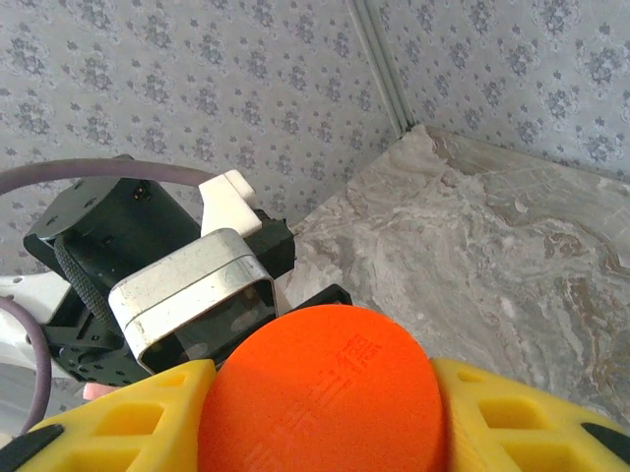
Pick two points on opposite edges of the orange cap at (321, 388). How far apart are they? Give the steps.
Actual span: about 4.6 cm
Edges: (211, 388), (437, 388)
Apparent span = 437 - 211 = 226 px
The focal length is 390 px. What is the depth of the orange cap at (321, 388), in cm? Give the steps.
Distance = focal length * actual span / apparent span = 390 * 4.6 / 226 = 7.9 cm
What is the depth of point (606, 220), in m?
0.515
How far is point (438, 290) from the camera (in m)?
0.560
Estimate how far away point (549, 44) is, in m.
0.513
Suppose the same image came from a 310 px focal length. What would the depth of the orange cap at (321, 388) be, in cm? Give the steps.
Distance = focal length * actual span / apparent span = 310 * 4.6 / 226 = 6.3 cm
